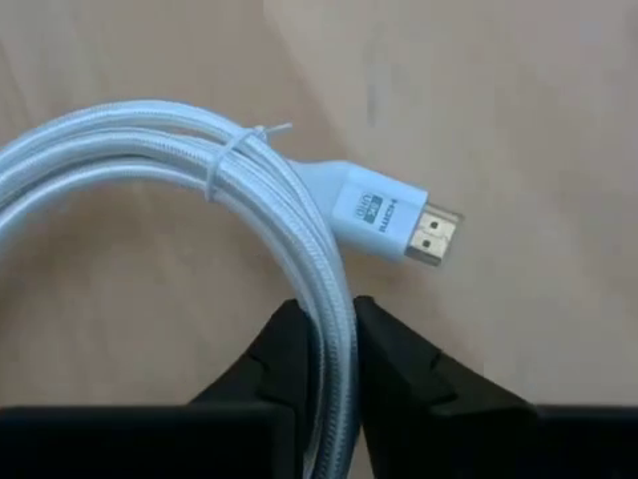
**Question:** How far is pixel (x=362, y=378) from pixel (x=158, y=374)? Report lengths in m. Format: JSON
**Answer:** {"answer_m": 0.063}

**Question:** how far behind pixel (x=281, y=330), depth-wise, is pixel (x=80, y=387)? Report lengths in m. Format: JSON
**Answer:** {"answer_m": 0.032}

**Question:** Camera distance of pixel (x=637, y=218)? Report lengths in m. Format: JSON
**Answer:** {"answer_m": 0.132}

